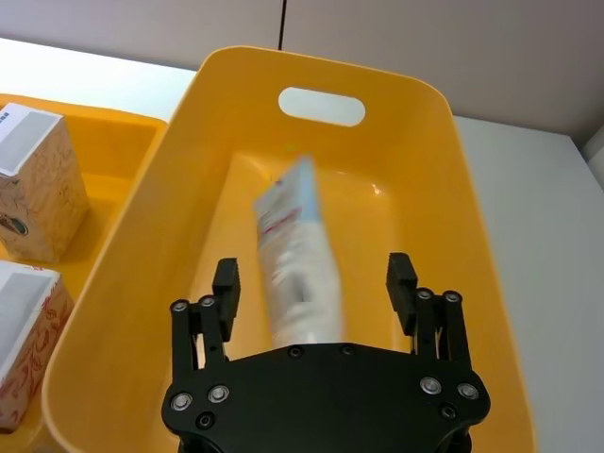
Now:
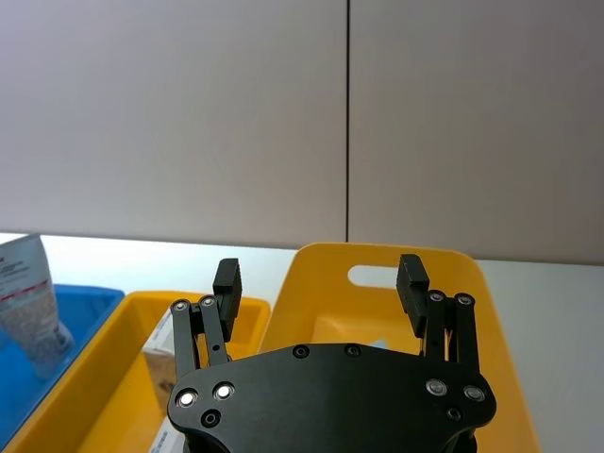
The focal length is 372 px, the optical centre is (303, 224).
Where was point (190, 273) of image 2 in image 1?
[60, 87]
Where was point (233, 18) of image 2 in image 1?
out of view
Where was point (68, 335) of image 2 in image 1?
out of view
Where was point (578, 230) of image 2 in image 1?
[548, 83]
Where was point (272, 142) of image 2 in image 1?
out of view
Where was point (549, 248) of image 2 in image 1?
[510, 103]
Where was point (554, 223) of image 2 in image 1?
[527, 70]
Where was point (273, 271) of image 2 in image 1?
[180, 96]
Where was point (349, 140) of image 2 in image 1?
out of view
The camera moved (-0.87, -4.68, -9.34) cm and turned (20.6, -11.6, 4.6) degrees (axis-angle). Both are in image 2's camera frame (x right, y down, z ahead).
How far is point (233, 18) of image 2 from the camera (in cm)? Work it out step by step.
In image 1: out of view, so can't triangulate
Depth by eye ≈ 42.0 cm
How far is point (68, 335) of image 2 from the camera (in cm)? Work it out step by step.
In image 1: out of view, so can't triangulate
Depth by eye ≈ 41.4 cm
